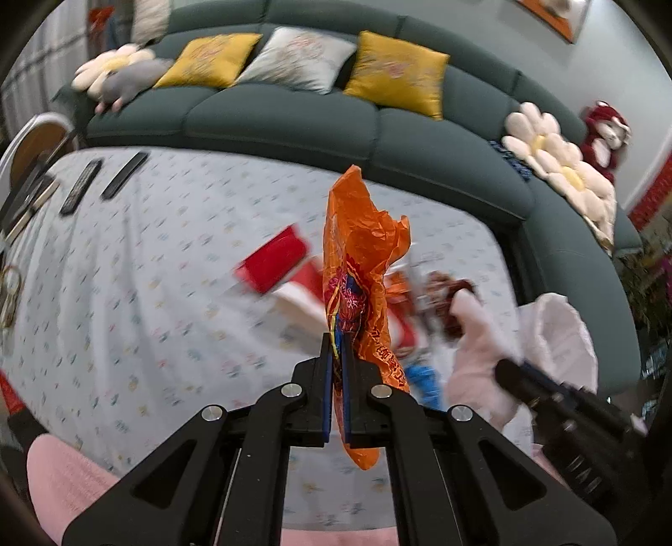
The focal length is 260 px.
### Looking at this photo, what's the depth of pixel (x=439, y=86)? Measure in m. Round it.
It's about 0.90 m away.

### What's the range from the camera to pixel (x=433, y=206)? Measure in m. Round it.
0.49 m from the camera.

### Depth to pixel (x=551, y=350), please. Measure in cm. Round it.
43 cm, roughly.

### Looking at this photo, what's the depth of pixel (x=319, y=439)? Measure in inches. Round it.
Depth: 3 in.

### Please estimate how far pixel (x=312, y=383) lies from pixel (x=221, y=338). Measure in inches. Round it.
Close to 9 in.

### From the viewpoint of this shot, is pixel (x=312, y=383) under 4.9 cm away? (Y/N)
N

